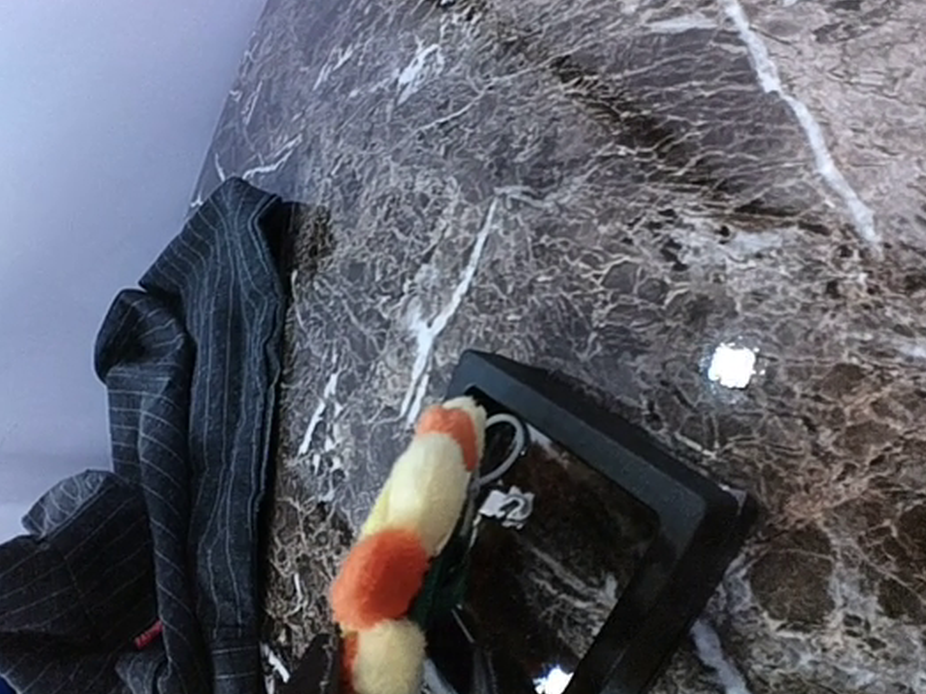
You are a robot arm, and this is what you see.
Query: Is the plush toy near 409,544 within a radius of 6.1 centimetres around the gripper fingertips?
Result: Yep.
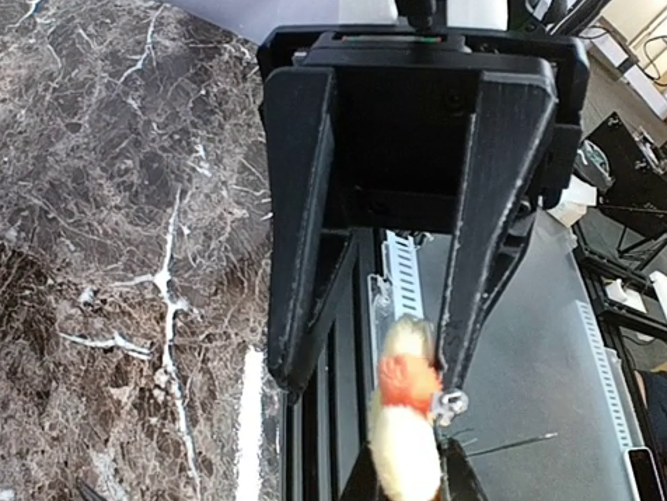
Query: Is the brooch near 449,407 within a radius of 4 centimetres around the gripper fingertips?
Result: Yep.
